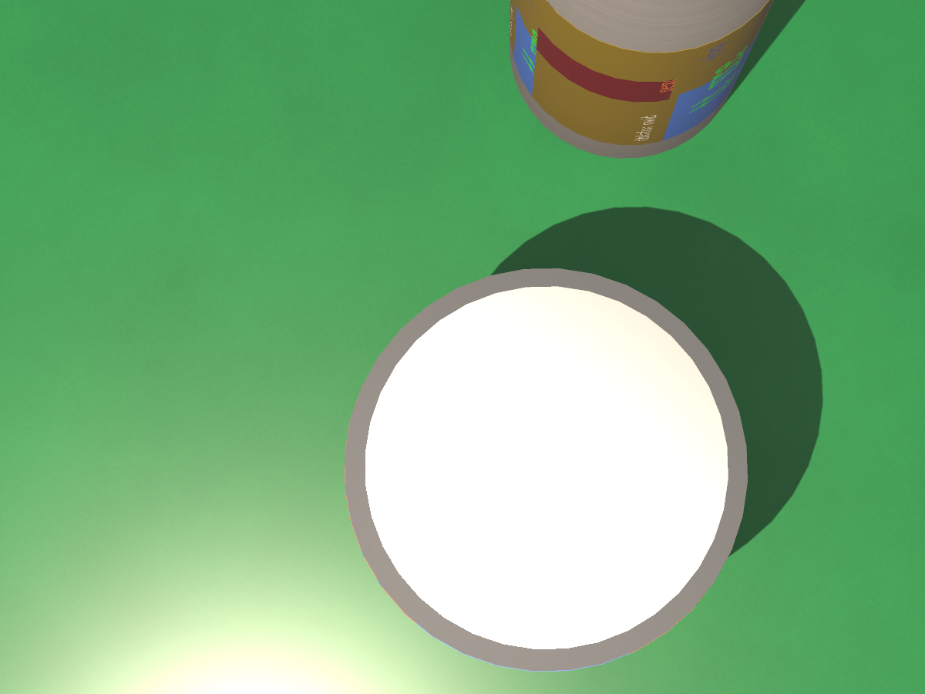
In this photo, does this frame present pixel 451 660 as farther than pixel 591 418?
Yes

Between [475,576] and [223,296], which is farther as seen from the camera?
[223,296]

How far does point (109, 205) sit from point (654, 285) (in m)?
0.129

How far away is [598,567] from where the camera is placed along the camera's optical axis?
39.7 cm

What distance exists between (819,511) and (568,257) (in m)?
0.083

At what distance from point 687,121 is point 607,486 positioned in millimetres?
122

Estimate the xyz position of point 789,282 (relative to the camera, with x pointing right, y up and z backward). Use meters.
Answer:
(0.076, 0.015, -0.514)

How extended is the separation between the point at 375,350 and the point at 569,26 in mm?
116

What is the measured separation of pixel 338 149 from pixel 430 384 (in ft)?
0.431

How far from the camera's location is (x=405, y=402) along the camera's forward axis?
1.315 ft

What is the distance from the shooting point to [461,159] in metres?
0.518

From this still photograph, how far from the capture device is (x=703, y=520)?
15.65 inches

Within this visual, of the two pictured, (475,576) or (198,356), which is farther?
(198,356)

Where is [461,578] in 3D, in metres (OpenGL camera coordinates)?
(0.000, -0.042, -0.397)

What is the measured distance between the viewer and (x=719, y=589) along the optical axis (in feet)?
1.658

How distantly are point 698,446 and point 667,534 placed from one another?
17 mm

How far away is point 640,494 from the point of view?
398mm

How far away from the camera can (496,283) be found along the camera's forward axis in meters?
0.405

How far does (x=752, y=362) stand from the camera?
51.2 cm

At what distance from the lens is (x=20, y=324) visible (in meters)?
0.515

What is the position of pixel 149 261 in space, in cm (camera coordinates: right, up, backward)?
(-7.3, 2.0, -51.6)
